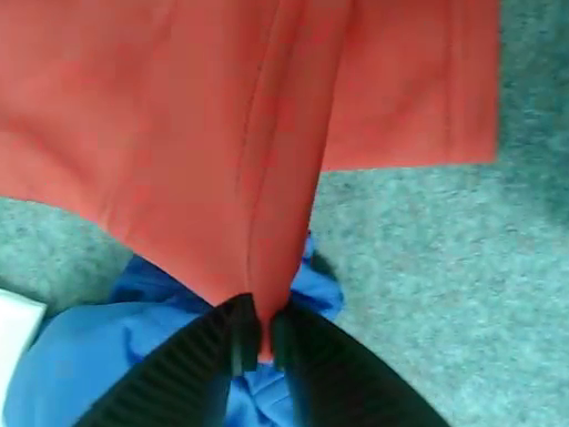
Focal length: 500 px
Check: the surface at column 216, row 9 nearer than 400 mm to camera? Yes.
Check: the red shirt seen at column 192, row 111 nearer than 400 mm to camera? Yes.
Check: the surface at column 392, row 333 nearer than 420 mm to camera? Yes.
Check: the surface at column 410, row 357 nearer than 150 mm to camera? No.
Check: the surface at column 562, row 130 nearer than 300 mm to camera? Yes.
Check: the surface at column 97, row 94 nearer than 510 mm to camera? Yes.
